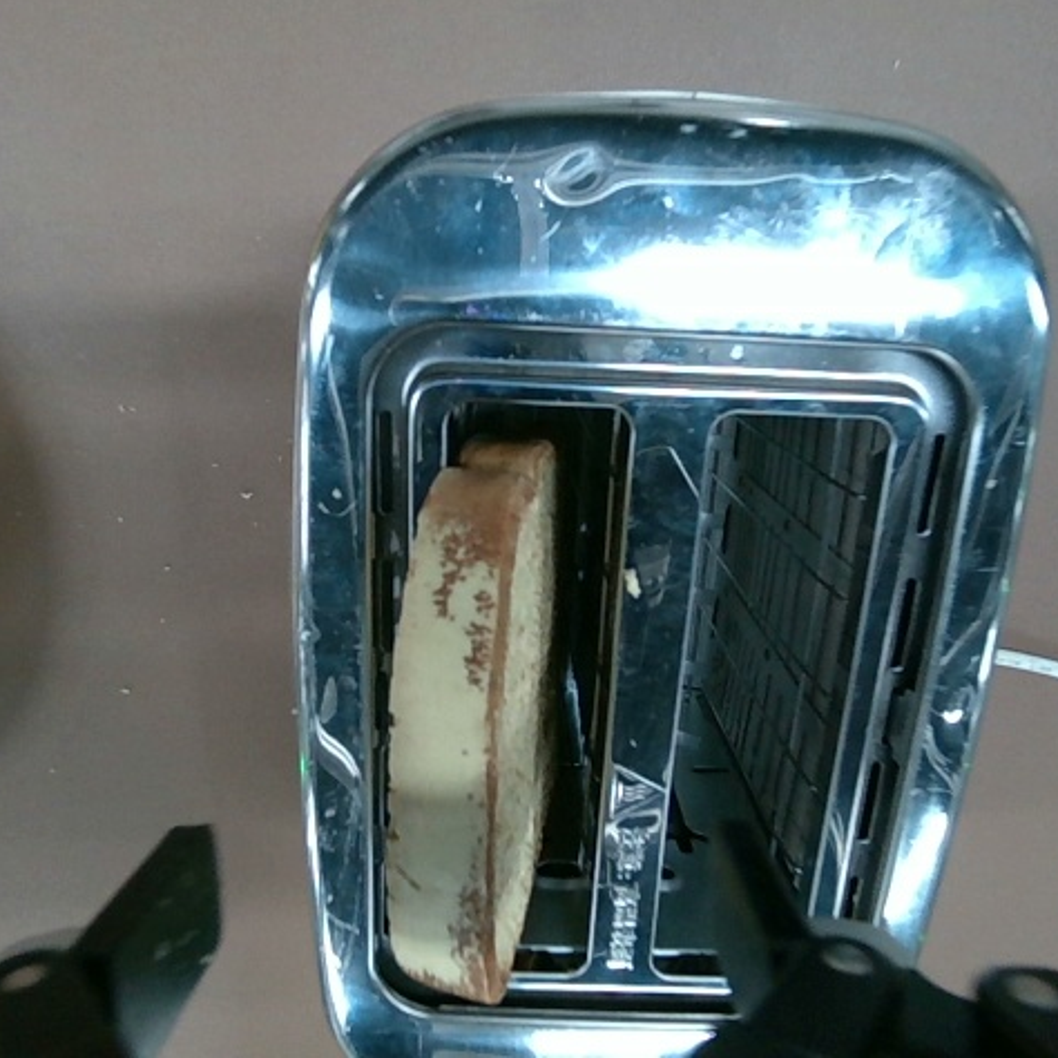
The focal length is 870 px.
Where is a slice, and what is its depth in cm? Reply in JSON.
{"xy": [467, 762], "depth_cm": 14.5}
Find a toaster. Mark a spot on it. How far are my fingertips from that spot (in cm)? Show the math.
Where the fingertips would meet: at (463, 840), depth ≈ 16.4 cm
Toaster: at (762, 315), depth ≈ 16.2 cm
Ahead = object depth − fingertip depth = 16.2 − 16.4 = -0.2 cm
Right of the fingertips ≈ 5.6 cm
Down from the fingertips ≈ -9.9 cm
Total distance = √(ahead² + right² + down²) = √((-0.2)² + 5.6² + (-9.9)²) = 11.4 cm
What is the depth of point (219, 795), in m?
0.40
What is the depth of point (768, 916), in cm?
11.7
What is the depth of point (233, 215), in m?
0.33
